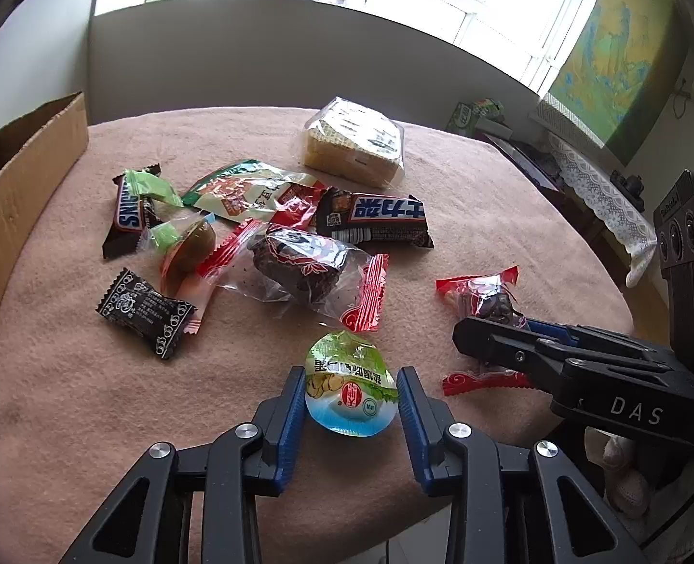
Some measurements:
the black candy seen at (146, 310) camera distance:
4.3 in
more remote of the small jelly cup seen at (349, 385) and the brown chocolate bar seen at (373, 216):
The brown chocolate bar
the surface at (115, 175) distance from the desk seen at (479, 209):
13.3 in
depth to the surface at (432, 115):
33.1 in
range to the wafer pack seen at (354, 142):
8.6 in
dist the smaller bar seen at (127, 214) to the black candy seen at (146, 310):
2.7 in
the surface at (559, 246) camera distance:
11.2 in
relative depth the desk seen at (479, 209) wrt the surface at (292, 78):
-13.7 in
